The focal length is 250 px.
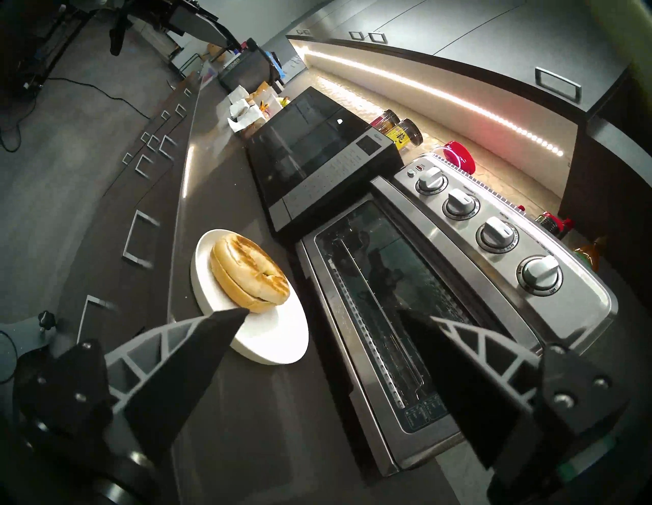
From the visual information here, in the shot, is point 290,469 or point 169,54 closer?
point 290,469

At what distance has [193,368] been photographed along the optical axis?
79 millimetres

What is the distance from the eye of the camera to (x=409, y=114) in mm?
1060

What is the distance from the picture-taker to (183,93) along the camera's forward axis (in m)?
1.022

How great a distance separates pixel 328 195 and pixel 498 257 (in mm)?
305

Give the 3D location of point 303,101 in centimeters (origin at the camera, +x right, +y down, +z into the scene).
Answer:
(-5.9, -45.3, 74.3)

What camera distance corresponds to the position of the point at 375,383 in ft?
0.910

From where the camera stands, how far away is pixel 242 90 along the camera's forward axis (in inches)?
47.76

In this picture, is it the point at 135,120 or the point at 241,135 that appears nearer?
the point at 241,135

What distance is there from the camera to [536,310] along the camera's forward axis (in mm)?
225

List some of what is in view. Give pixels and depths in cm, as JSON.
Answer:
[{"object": "bagel", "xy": [247, 271], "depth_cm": 25.3}]

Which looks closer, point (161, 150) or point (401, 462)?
point (401, 462)

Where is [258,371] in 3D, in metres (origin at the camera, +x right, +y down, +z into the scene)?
(-0.063, 0.123, 0.234)

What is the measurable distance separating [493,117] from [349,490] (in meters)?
0.863

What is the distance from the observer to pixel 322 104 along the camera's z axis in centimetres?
66.6

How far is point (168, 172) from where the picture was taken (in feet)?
1.425

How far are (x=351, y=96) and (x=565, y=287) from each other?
1.531 metres

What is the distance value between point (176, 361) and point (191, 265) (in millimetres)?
189
